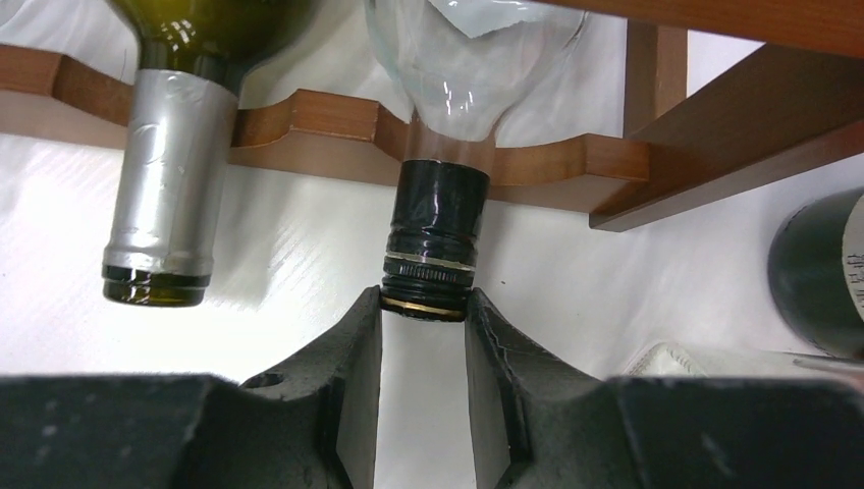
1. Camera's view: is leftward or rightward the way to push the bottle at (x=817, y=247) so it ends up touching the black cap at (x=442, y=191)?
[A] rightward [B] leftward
[B]
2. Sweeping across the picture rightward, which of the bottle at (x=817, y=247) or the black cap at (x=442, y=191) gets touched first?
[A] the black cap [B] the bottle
[A]
